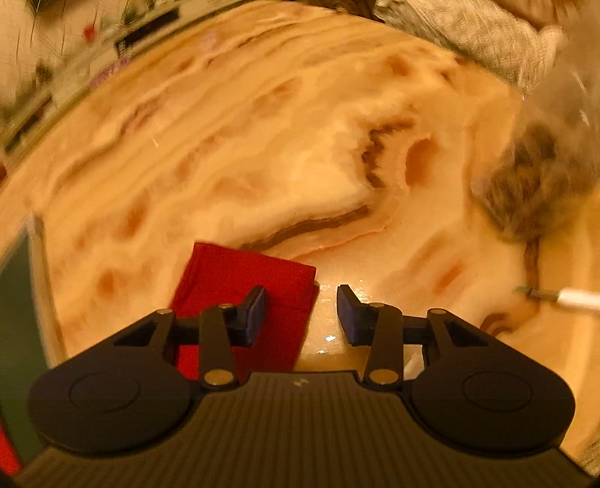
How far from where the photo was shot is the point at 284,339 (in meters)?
0.15

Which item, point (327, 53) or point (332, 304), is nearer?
point (332, 304)

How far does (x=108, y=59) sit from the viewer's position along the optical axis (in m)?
1.14

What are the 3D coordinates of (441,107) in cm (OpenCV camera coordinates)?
(13.5, -12.2, 23.3)

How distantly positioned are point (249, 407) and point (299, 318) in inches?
4.43

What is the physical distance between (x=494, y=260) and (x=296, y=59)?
1.006ft

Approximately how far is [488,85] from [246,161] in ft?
0.96

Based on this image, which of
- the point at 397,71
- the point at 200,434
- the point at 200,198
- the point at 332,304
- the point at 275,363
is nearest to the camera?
the point at 200,434

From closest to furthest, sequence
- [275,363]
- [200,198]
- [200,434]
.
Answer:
[200,434] → [275,363] → [200,198]

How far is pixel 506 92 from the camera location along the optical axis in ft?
0.79

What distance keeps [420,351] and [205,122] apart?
27.5 cm

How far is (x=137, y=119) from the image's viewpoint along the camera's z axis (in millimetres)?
293

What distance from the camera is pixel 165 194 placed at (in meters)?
0.22

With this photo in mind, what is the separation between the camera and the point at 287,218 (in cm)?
19.5

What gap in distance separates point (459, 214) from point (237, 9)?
624 mm

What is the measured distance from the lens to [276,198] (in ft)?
0.67

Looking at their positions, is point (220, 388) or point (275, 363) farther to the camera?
point (275, 363)

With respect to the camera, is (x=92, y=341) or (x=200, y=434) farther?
(x=92, y=341)

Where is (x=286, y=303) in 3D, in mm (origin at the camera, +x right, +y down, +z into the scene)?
(-9, 40, 158)

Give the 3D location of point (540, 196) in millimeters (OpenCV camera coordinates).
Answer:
(147, -22, 127)

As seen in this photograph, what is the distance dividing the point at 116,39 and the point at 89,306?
176.1 cm

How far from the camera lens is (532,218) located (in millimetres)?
140

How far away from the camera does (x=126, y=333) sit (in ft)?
0.22
